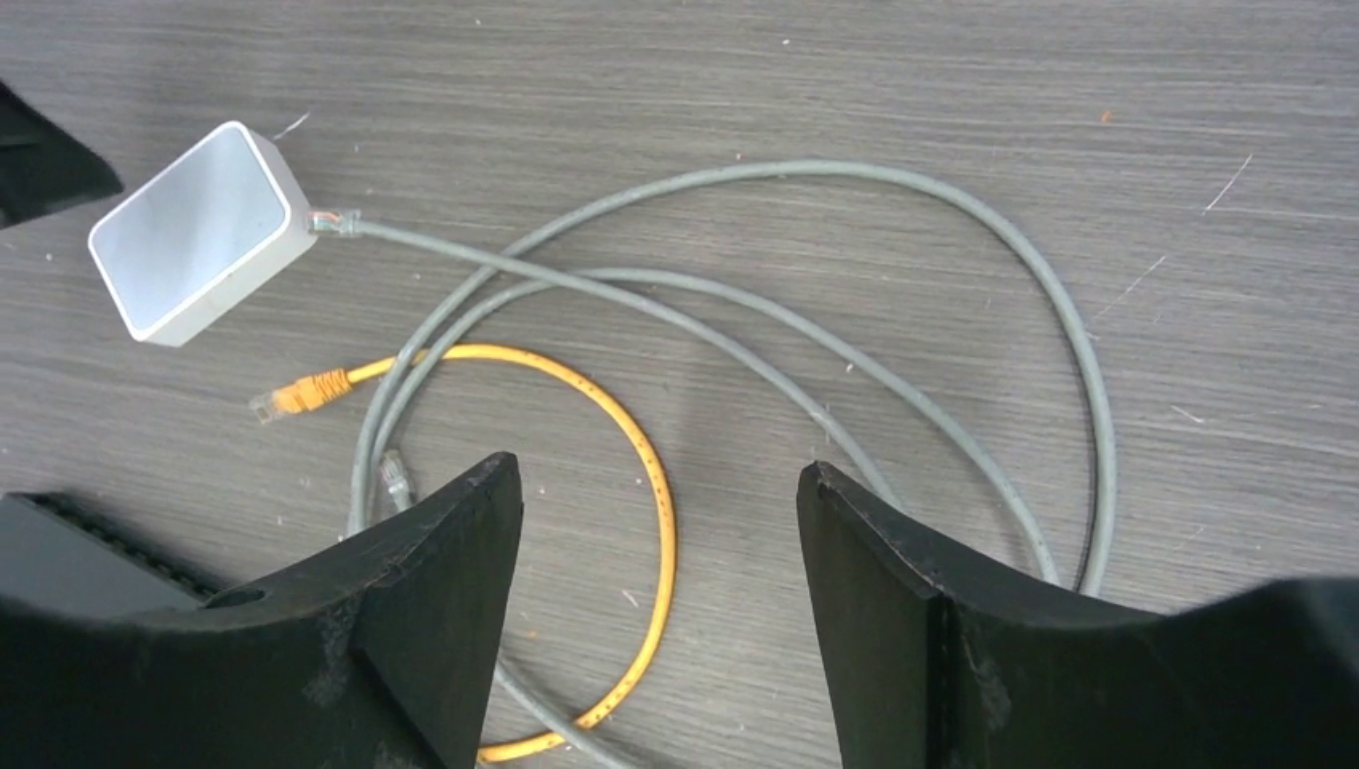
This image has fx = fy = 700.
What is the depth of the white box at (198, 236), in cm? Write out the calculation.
Actual size ~ 10.7 cm
Edges: (115, 300), (287, 169)
Size in the image = sqrt((287 - 115)**2 + (300 - 169)**2) = 216 px
Distance from the camera = focal length * actual size / size in the image = 700 * 10.7 / 216 = 34.7 cm
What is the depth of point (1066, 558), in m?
0.273
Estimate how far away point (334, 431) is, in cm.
33.6
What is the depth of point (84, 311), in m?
0.370
